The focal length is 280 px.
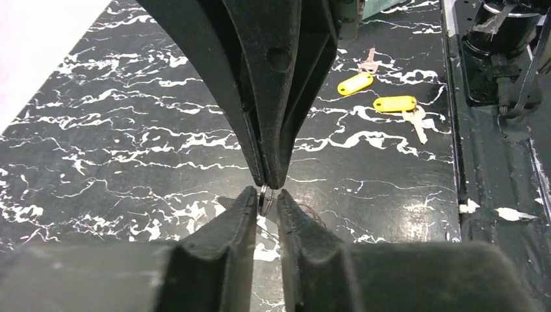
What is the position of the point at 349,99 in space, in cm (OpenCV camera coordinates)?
(10.3, -7.7, 36.7)

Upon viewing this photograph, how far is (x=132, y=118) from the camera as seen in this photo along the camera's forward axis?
437mm

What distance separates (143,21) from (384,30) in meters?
0.484

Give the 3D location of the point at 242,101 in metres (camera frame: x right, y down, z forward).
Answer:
(-0.011, -0.022, 0.108)

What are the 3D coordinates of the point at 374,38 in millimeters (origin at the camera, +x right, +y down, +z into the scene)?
(155, -180, 416)

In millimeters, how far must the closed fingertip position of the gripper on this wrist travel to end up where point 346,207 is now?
169

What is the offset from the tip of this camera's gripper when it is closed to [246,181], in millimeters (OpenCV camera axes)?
(-26, 10, 186)

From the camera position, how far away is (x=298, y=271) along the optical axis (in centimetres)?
4.7

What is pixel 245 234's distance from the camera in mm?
86

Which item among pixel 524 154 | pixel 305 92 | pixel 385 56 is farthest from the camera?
pixel 385 56

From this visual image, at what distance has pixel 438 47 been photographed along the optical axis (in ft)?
1.248

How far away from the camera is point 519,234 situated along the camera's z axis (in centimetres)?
25.0

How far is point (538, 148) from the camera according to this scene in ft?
0.924

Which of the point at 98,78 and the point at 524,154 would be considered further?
the point at 98,78

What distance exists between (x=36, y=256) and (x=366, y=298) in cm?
3.8

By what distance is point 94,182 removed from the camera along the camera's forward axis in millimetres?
386

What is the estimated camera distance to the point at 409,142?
0.316 m

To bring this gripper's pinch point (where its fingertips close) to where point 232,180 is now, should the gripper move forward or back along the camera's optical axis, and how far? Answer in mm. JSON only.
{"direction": "forward", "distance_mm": 191}

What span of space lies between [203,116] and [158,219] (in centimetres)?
15.6

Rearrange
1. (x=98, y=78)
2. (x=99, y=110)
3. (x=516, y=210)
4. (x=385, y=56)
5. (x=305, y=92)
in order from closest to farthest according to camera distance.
(x=305, y=92) → (x=516, y=210) → (x=385, y=56) → (x=99, y=110) → (x=98, y=78)

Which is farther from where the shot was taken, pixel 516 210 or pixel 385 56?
pixel 385 56

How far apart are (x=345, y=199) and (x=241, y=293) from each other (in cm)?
24.0

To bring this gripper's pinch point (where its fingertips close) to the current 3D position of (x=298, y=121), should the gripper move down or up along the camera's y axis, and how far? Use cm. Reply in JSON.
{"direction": "up", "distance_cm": 3.7}

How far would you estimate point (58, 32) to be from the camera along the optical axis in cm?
58.4

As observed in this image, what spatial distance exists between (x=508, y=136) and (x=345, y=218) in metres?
0.199

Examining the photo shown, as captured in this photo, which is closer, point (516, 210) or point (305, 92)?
point (305, 92)

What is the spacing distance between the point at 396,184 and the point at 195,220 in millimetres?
225
